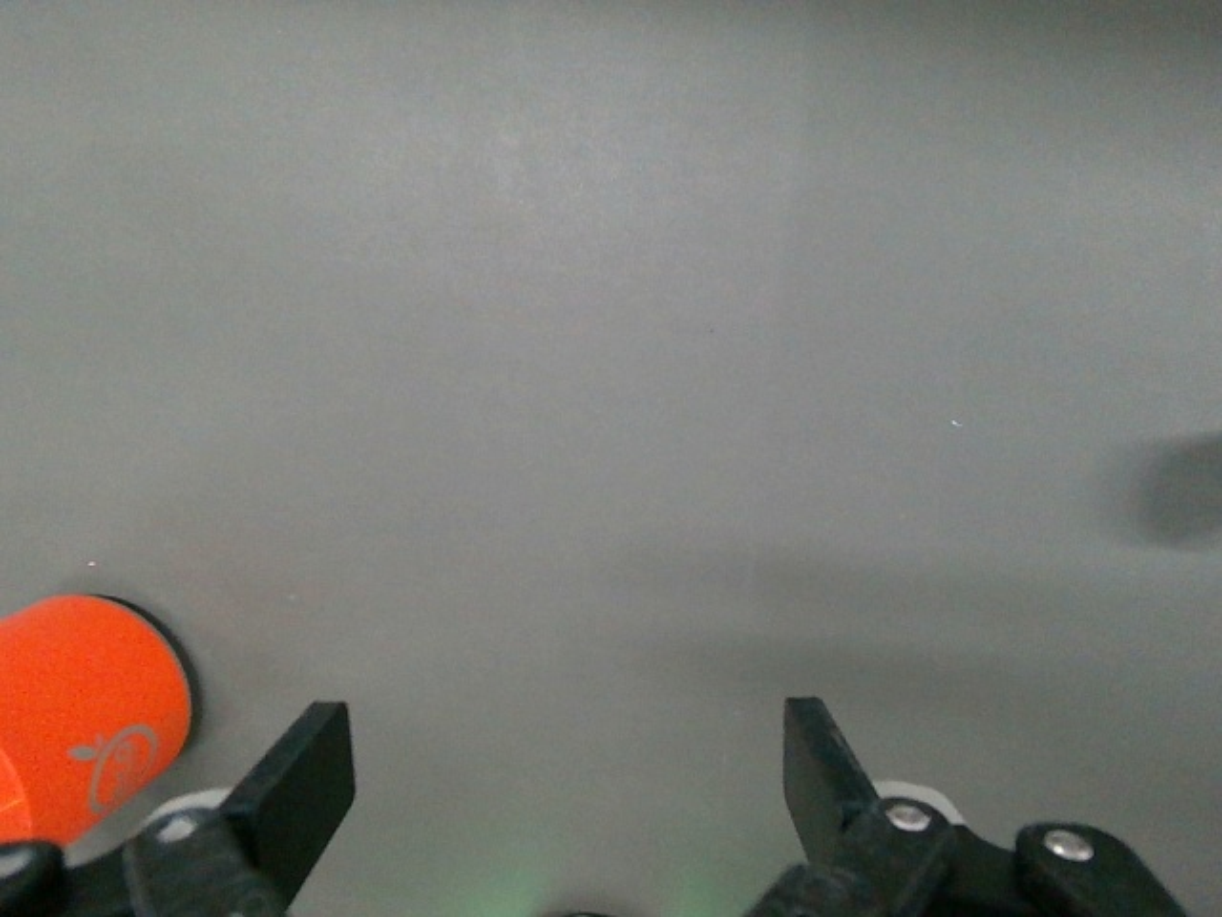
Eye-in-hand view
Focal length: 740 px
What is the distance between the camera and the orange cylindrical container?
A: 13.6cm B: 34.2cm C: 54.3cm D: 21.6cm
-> C
